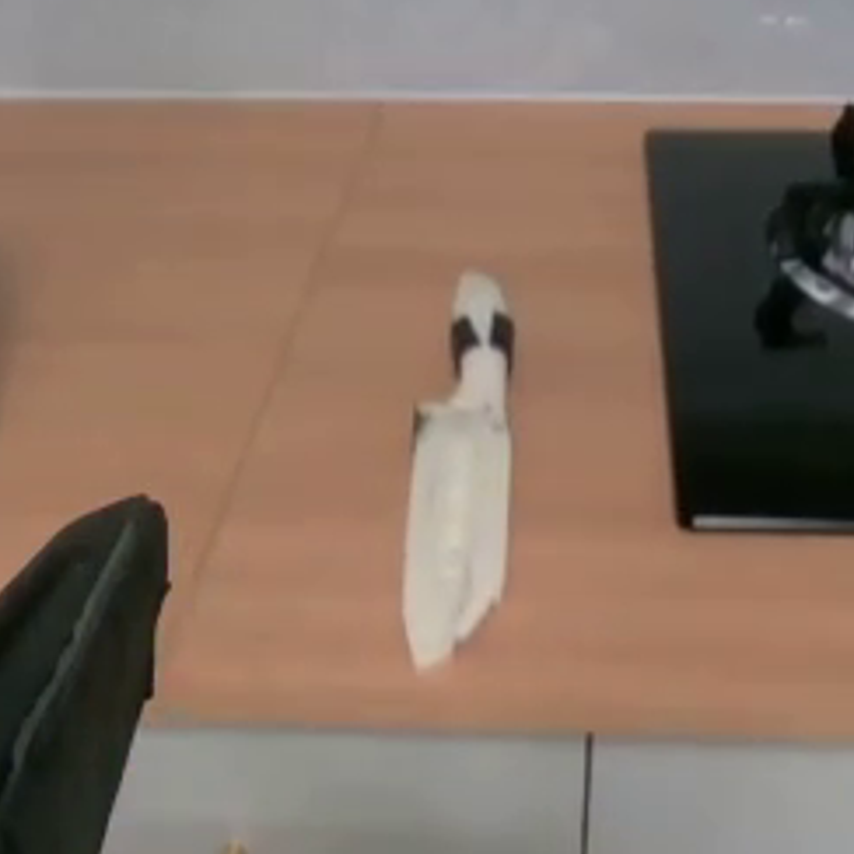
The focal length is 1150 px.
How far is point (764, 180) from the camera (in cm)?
72.5
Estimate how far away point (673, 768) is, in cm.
44.9
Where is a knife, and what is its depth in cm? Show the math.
Position in the image: (456, 481)
Edges: (410, 470), (508, 474)
Size in the image = sqrt((508 - 410)**2 + (474 - 470)**2) = 98 px
Real size ~ 4.2 cm
Depth = focal length * real size / size in the image = 1150 * 4.2 / 98 = 49.3 cm
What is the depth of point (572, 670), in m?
0.421
